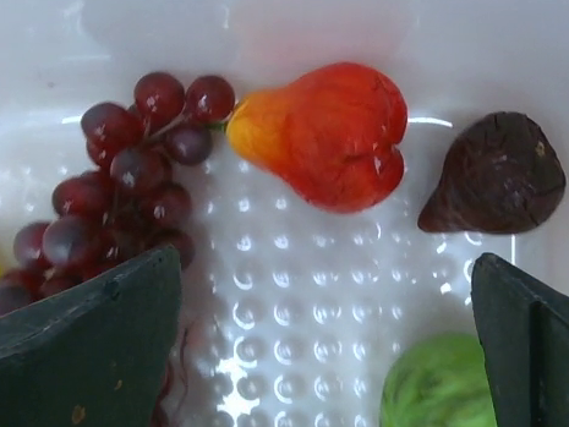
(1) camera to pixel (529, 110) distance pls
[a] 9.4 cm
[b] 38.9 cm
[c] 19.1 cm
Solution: [c]
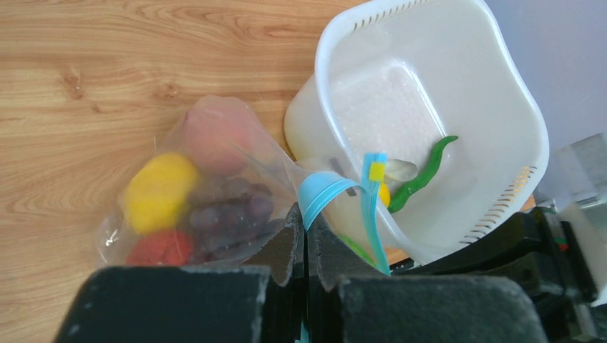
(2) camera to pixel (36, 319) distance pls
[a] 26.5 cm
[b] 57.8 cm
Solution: [a]
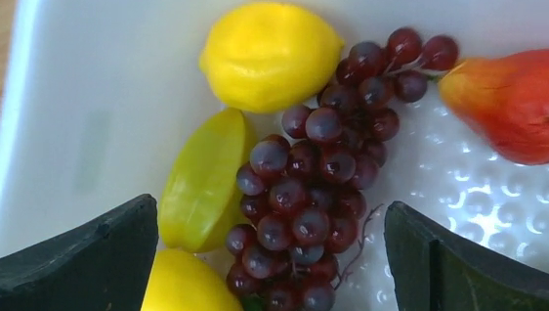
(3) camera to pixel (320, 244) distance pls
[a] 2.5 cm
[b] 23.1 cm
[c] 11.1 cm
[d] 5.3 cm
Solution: [b]
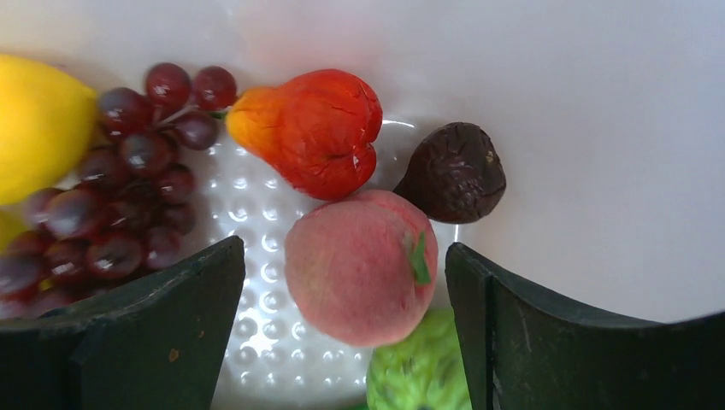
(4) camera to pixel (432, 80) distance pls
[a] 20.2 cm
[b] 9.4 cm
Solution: [a]
